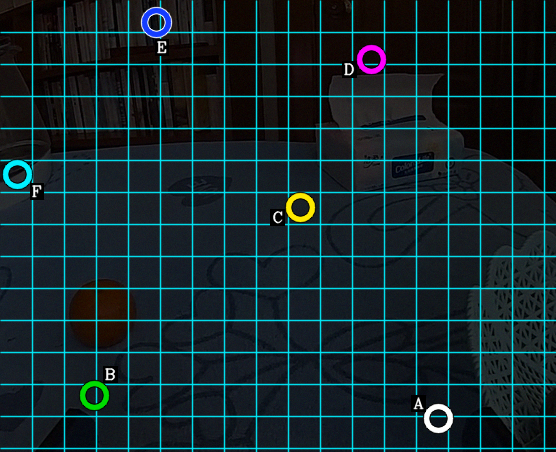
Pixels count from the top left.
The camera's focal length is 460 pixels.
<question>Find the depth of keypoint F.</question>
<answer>about 44.5 cm</answer>
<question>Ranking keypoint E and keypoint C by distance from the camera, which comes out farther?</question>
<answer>keypoint E</answer>
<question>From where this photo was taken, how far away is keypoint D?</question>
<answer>about 128.8 cm</answer>
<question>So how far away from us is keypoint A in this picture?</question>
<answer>about 18.6 cm</answer>
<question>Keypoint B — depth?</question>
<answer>about 20.7 cm</answer>
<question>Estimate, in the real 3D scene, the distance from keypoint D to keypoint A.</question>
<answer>about 126.5 cm</answer>
